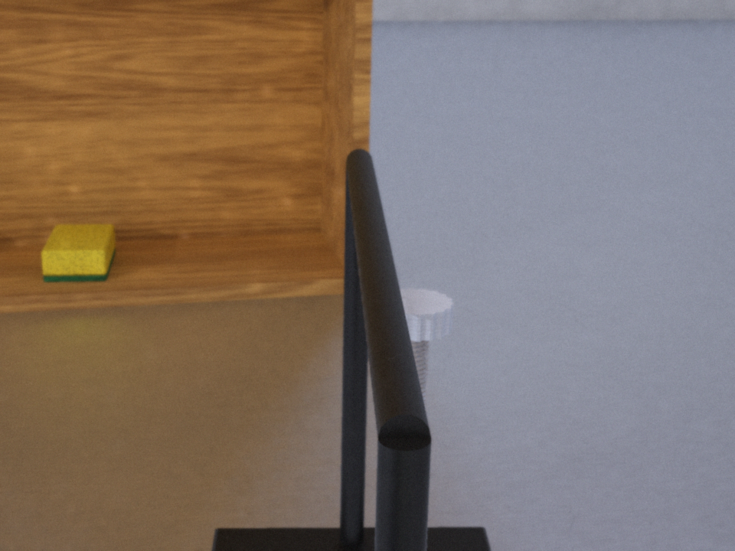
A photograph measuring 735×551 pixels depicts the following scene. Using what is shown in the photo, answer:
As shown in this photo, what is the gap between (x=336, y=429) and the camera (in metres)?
0.822

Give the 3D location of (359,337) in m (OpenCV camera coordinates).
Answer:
(-0.004, 0.034, 0.615)

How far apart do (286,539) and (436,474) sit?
0.139 m

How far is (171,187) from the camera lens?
1178 mm

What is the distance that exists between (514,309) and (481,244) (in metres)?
0.202

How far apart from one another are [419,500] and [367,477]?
466 millimetres

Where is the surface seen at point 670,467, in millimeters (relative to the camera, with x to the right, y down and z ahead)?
(206, 131, 780)

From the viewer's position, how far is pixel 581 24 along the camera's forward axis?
10.759 feet

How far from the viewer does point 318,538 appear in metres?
0.663

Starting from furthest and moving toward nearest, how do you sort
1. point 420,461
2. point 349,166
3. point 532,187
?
point 532,187 > point 349,166 > point 420,461

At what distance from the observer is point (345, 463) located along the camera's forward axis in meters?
0.641

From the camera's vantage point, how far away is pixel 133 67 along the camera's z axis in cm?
113.1

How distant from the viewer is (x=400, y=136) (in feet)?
5.833

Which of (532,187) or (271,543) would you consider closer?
(271,543)

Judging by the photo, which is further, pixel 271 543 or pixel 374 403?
pixel 271 543

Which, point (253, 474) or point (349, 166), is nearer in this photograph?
point (349, 166)

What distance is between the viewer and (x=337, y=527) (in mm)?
675

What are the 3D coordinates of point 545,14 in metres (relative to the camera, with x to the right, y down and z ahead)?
(0.523, -0.769, 3.368)

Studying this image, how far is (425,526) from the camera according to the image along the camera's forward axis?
0.302 metres

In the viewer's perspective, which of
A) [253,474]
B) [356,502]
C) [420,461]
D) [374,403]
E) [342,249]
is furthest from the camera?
[342,249]

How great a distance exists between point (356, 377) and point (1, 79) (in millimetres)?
645

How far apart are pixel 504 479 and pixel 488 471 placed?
0.014 m

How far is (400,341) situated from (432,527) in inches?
14.14
